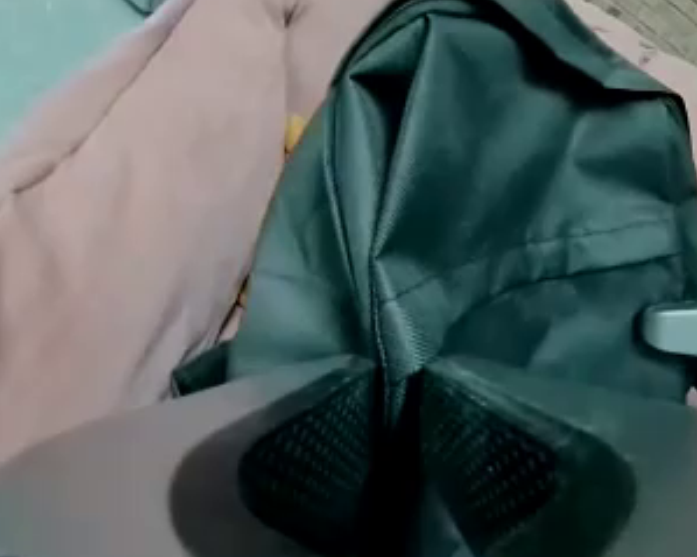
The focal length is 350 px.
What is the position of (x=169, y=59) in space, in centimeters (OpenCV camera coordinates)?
(-12.0, -13.1, 18.6)

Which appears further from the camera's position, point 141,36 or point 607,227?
point 141,36

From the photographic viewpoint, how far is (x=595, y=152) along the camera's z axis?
0.14 m

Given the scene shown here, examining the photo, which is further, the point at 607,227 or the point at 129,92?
the point at 129,92

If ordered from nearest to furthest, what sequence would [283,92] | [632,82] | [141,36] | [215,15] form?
[632,82] < [141,36] < [215,15] < [283,92]

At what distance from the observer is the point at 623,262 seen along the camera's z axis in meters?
0.15

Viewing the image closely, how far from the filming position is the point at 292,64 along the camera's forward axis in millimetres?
273

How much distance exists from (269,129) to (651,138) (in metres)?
0.25

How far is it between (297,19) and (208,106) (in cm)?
13.4

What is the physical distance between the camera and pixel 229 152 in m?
0.21

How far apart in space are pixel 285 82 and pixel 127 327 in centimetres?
22.8

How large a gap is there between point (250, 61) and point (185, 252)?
149mm

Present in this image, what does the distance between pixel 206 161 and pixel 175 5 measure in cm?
11.5

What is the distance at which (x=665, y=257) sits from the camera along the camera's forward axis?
0.16 meters

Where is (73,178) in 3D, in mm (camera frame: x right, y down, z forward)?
(-137, -41, 150)

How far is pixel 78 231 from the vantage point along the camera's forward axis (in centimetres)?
14.4

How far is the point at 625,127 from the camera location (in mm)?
132

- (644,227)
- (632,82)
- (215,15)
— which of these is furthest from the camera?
(215,15)

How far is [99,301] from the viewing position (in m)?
0.15

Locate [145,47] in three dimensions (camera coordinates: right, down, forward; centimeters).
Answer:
(-13.2, -13.3, 17.4)

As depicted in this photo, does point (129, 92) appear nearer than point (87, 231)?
No

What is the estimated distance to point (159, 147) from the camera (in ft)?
0.59

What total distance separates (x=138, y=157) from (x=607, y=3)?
54.33 inches
